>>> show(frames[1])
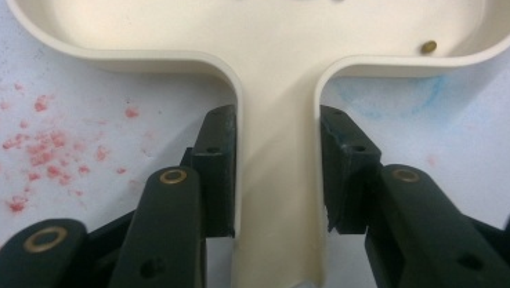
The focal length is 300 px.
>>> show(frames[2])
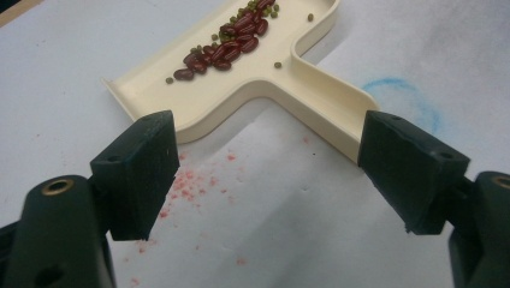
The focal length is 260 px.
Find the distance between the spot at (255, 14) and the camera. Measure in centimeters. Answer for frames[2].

21.2

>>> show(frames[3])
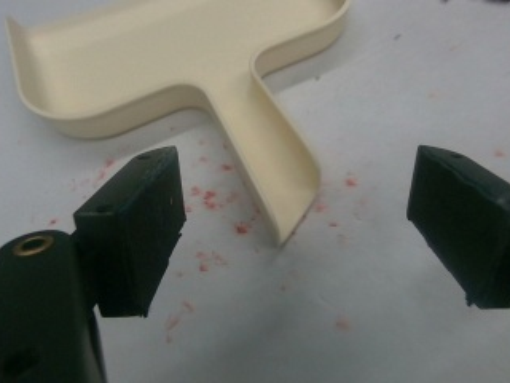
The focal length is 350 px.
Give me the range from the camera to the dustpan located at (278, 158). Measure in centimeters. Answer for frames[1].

10.2

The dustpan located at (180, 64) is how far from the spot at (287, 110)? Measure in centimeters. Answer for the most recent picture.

7.1

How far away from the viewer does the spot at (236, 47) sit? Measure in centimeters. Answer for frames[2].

19.8

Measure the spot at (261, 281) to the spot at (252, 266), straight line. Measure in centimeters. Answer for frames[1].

0.6

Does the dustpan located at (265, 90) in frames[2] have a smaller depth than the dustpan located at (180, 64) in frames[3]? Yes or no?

Yes

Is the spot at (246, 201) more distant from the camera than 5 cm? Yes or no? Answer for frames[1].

Yes

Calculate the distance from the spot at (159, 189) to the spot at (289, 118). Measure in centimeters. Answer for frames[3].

9.6

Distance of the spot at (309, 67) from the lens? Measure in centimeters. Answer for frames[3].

19.1

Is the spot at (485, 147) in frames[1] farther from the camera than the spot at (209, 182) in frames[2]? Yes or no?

No

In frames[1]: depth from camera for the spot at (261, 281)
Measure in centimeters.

9.6

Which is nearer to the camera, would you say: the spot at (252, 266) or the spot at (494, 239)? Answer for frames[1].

spot at (494, 239)

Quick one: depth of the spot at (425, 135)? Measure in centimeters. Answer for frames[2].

8.2

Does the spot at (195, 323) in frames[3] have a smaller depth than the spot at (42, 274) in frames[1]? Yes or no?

No

